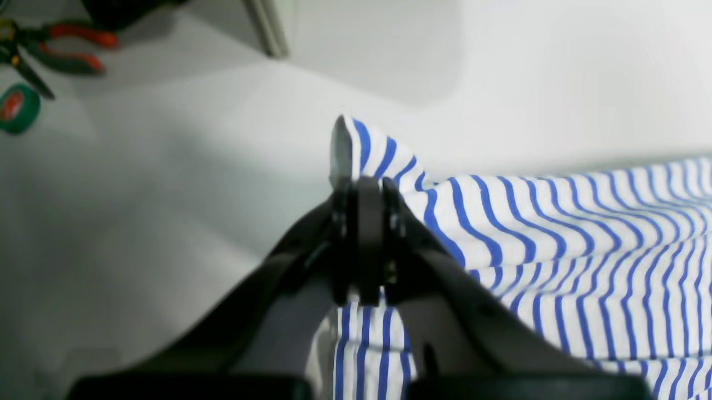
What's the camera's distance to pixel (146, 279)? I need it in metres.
Roughly 0.262 metres
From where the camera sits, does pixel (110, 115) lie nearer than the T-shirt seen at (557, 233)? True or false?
False
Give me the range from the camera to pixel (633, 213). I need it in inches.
Roughly 9.7 inches
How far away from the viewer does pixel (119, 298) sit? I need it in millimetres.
Roughly 260 millimetres
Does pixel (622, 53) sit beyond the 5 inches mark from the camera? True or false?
True
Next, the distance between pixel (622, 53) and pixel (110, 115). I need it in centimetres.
Roughly 51.3 centimetres
